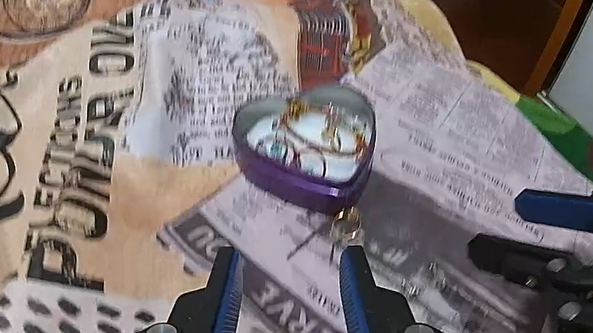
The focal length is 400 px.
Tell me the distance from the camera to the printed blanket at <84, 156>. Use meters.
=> Approx. 0.240 meters
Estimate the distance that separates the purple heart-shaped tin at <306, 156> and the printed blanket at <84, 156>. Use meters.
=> Approx. 0.149 meters
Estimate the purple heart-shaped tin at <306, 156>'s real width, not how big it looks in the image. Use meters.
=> Approx. 0.092 meters
